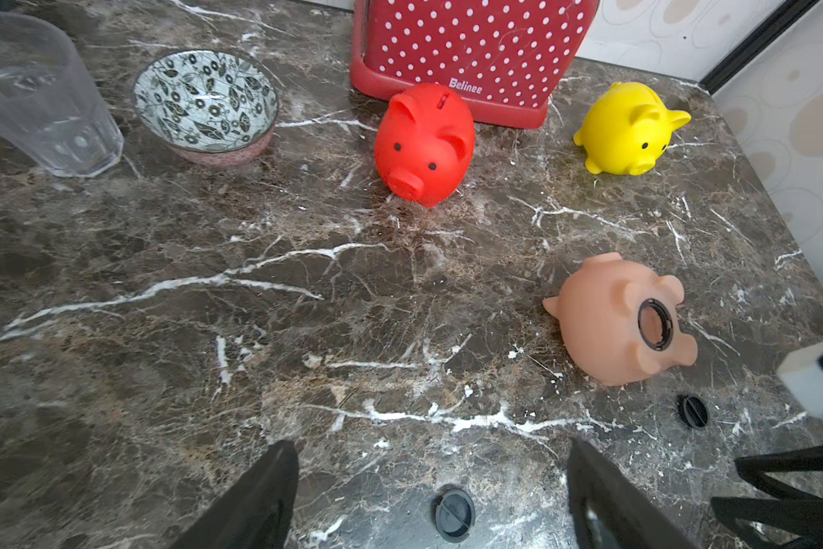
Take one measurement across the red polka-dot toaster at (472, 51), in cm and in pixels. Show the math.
Physical size ≈ 27.0 cm
Edges: (352, 51), (576, 51)
Size in the image = 576 − 352 = 224 px
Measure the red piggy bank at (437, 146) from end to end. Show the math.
Physical size ≈ 9.4 cm
Edges: (379, 127), (471, 158)
Size in the image = √((471 − 379)² + (158 − 127)²) = 97 px
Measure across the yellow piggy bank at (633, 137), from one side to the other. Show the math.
Physical size ≈ 11.1 cm
Edges: (592, 105), (658, 157)
Size in the image = √((658 − 592)² + (157 − 105)²) = 84 px
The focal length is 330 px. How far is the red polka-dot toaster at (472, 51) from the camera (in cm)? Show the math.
Distance from the camera = focal length × physical size / size in the image = 330 × 27.0 / 224 = 39.8 cm
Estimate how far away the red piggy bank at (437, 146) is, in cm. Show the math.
Distance from the camera = focal length × physical size / size in the image = 330 × 9.4 / 97 = 32.0 cm
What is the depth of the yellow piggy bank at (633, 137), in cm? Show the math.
Distance from the camera = focal length × physical size / size in the image = 330 × 11.1 / 84 = 43.6 cm
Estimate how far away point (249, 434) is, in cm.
26.7
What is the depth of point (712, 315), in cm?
46.1
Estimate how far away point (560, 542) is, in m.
0.300
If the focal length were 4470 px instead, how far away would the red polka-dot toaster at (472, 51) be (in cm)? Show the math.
Distance from the camera = focal length × physical size / size in the image = 4470 × 27.0 / 224 = 538.8 cm
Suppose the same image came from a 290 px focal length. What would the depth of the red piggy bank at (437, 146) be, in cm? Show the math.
Distance from the camera = focal length × physical size / size in the image = 290 × 9.4 / 97 = 28.1 cm
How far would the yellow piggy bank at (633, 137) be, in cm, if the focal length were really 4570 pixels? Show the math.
Distance from the camera = focal length × physical size / size in the image = 4570 × 11.1 / 84 = 603.9 cm
